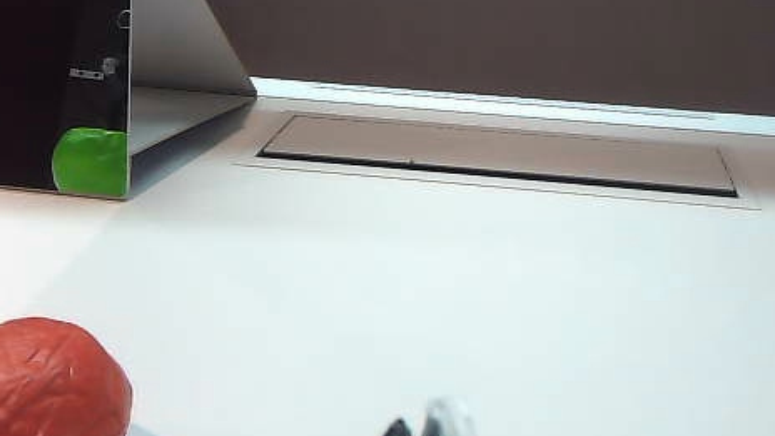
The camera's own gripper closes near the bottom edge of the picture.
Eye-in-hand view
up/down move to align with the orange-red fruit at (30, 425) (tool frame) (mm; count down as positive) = 136
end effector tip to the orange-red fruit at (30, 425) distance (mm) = 226
